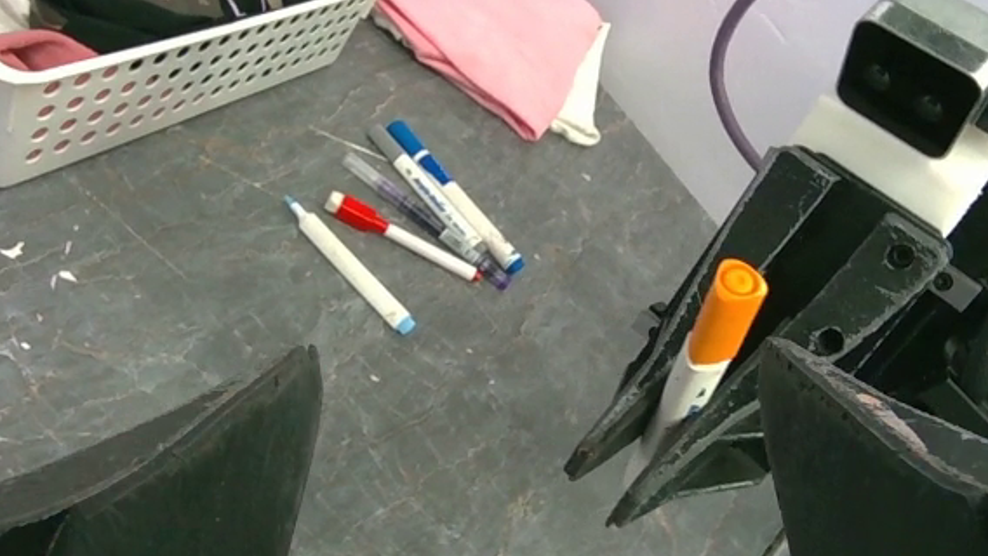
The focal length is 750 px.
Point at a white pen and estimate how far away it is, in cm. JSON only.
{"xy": [353, 271], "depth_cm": 45.0}
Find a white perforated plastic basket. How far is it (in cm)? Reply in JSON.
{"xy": [21, 120], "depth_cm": 33.1}
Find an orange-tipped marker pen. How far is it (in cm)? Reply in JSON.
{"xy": [738, 289], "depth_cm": 17.3}
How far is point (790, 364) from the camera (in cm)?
12.9
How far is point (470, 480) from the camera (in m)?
0.416
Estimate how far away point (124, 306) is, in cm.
36.3
